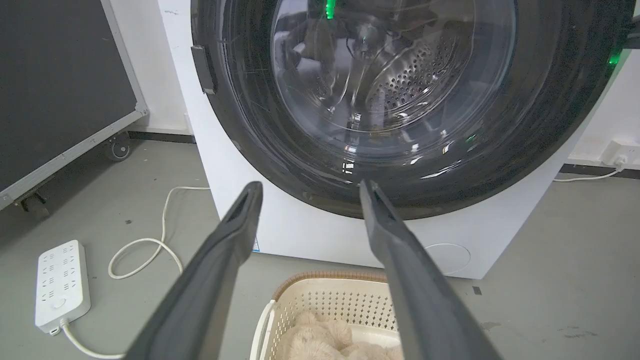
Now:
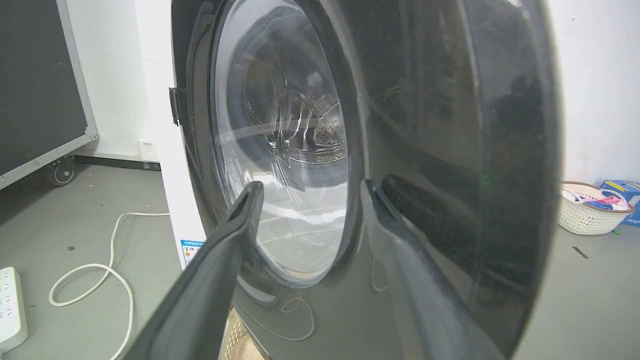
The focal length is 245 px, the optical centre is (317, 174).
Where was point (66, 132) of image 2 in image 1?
[117, 108]
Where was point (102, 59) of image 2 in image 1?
[142, 30]
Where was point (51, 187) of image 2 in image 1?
[110, 162]
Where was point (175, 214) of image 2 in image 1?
[216, 192]
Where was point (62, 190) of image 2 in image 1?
[120, 166]
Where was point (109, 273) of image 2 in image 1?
[161, 247]
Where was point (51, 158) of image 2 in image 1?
[106, 135]
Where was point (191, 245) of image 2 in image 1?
hidden
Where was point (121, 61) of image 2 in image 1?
[159, 31]
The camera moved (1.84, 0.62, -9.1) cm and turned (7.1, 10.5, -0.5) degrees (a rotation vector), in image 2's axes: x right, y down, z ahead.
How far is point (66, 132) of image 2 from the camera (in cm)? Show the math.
In image 1: (117, 108)
Lens distortion: too large to triangulate
Depth ~ 88.4 cm
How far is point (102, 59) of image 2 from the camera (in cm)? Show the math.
In image 1: (142, 30)
Lens distortion: too large to triangulate
Depth ~ 88.2 cm
